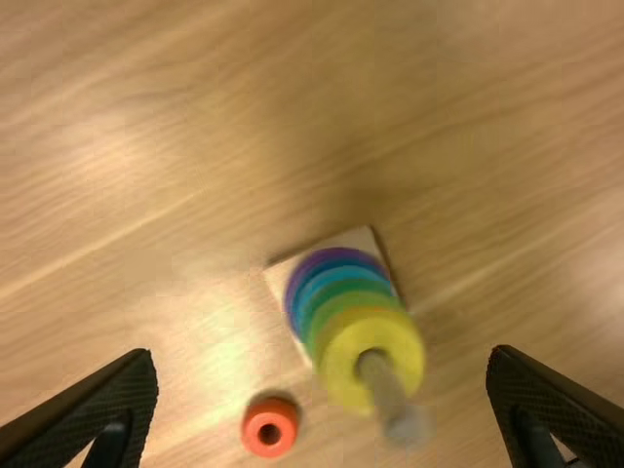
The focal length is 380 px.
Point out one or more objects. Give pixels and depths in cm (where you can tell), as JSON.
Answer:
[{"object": "peg", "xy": [386, 390], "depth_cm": 13.4}, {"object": "yellow ring", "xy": [341, 363]}]

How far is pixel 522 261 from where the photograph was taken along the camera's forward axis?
0.310 metres

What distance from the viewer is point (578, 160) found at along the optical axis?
307mm

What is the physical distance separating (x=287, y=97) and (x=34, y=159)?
0.629ft

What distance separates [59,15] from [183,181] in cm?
14.5

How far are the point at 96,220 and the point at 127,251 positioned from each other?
32 mm

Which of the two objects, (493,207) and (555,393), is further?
(493,207)

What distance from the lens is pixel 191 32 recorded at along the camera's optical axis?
0.278 meters

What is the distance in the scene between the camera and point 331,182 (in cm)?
29.5

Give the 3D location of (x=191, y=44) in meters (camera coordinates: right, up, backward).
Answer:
(-0.091, 0.138, -0.278)

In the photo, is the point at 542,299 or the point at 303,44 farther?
the point at 542,299

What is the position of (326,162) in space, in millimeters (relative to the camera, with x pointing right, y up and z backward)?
(8, 53, -293)

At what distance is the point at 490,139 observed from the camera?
0.300 metres

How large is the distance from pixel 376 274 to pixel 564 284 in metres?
0.190

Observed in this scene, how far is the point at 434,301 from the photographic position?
1.011 ft

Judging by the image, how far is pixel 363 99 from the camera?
291mm

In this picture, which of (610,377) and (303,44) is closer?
(303,44)

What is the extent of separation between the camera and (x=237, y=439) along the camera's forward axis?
306 mm
